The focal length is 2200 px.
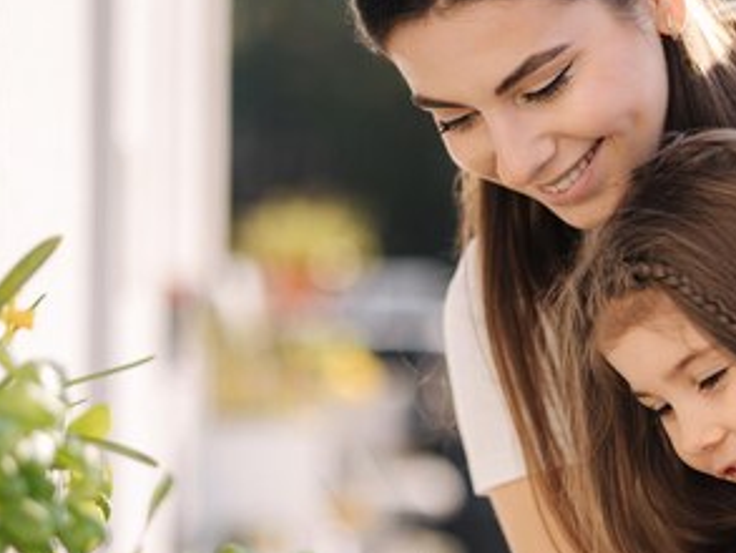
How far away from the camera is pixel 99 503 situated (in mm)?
1281

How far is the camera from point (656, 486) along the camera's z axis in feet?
5.78

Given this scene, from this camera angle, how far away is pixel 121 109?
3704mm

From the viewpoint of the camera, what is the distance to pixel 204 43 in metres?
8.69

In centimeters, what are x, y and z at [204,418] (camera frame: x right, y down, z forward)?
(-60, 52, 814)

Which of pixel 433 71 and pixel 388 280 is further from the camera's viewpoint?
pixel 388 280

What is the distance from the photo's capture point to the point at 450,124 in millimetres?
1799

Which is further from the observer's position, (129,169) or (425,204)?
(425,204)

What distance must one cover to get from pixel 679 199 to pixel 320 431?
6.96 metres

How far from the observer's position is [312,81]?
16.3 m

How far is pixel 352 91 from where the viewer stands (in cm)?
1617

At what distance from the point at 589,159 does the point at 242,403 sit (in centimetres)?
639

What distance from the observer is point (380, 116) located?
16.1 metres

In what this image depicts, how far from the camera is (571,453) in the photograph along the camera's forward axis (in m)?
1.89

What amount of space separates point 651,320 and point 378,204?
14.5 meters

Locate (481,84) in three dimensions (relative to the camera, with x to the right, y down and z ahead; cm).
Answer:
(9, -15, 174)

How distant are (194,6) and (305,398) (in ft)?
5.07

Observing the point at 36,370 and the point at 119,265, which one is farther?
the point at 119,265

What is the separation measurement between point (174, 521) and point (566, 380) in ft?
13.1

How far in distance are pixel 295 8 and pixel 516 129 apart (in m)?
14.8

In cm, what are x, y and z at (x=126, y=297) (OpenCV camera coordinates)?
(-41, 4, 380)

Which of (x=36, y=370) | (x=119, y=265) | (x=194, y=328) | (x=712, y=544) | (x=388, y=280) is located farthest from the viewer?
(x=388, y=280)

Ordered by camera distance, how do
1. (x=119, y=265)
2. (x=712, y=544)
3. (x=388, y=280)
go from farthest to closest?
(x=388, y=280) → (x=119, y=265) → (x=712, y=544)
